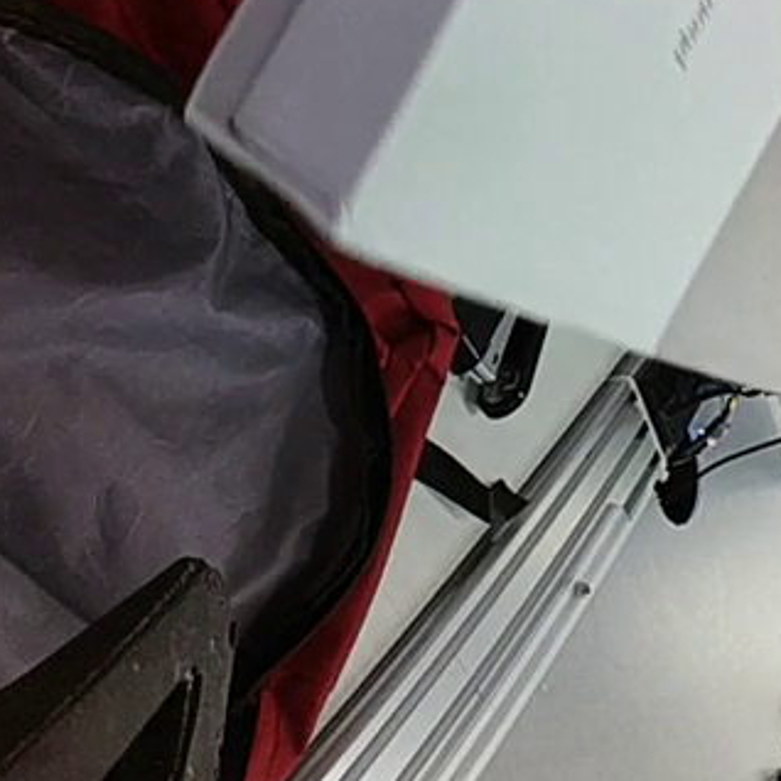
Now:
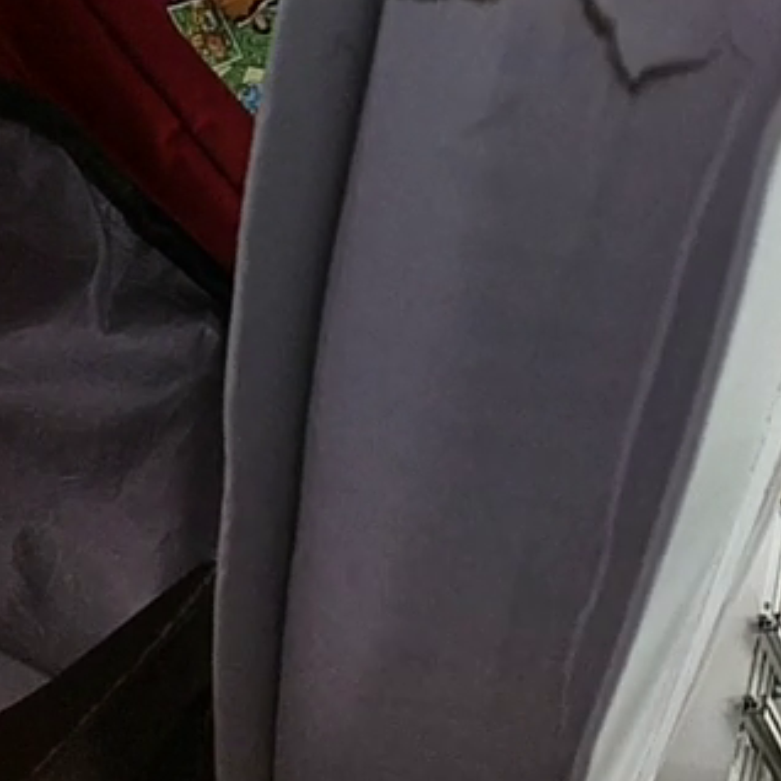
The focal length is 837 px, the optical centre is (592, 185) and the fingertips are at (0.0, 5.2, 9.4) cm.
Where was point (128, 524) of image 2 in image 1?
[211, 496]
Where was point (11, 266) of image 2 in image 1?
[136, 234]
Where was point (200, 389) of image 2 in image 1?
[296, 378]
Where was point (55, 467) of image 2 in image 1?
[149, 430]
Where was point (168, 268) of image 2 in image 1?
[280, 263]
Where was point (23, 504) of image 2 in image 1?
[113, 460]
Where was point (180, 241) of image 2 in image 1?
[295, 238]
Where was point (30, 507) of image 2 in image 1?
[120, 464]
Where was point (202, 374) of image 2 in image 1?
[300, 365]
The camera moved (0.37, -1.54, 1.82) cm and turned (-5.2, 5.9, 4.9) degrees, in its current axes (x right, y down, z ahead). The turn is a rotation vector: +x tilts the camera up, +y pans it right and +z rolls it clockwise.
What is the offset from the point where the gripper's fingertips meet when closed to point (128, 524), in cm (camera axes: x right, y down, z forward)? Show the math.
Match in image 1: (211, 496)
Lens distortion: too large to triangulate
Estimated depth: about 23.6 cm
Right of the camera: about -15.6 cm
Down from the camera: about 11.4 cm
From the fingertips = (right, down, depth) - fingertips = (-15.6, 11.4, 23.6) - (0.0, 5.2, 9.4) = (-15.6, 6.2, 14.2) cm
Between the fingers? no
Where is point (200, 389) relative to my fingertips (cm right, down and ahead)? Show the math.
Match in image 1: (296, 378)
Lens distortion: too large to triangulate
Estimated depth: about 26.6 cm
Right of the camera: about -13.8 cm
Down from the camera: about 7.1 cm
From the fingertips = (right, down, depth) - fingertips = (-13.8, 7.1, 26.6) - (0.0, 5.2, 9.4) = (-13.8, 1.9, 17.2) cm
Between the fingers? no
